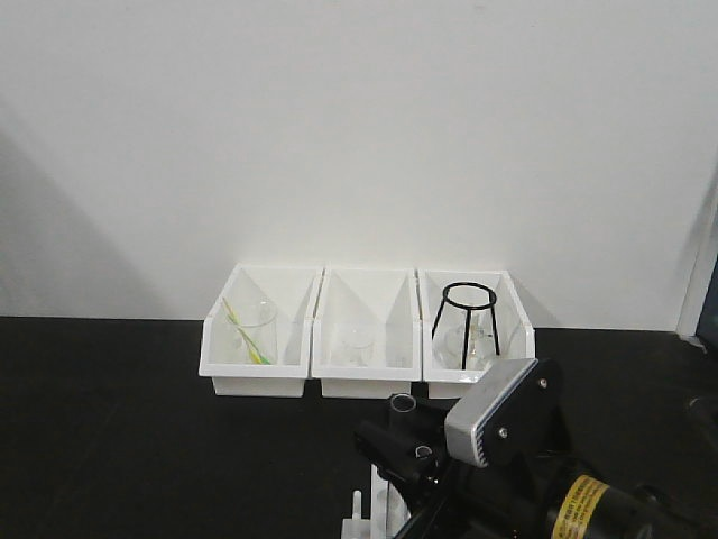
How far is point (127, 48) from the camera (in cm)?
82.8
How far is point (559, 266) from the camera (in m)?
0.95
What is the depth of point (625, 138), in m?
0.86
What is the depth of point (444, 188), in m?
0.89
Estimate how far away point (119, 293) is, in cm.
100.5
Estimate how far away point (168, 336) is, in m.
0.97
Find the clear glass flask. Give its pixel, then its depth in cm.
(480, 340), 86.1 cm
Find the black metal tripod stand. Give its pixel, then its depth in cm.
(482, 304), 94.7 cm
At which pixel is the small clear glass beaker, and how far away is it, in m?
(358, 344), 0.927 m
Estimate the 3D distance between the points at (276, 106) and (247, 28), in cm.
11.6
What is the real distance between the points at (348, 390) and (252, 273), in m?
0.28
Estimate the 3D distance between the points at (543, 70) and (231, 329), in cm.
60.9
